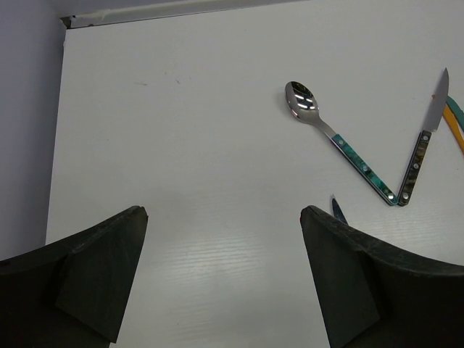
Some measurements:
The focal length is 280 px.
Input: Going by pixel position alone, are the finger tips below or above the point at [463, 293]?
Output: above
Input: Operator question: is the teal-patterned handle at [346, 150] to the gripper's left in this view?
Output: nope
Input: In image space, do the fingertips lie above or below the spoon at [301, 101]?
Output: below
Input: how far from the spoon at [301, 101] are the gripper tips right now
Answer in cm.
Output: 28.2 centimetres
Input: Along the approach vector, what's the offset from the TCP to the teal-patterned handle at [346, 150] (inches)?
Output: 7.0 inches
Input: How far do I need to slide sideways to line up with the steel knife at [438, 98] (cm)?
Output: 30.1 centimetres right
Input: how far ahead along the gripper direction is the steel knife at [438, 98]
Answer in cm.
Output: 26.0 centimetres
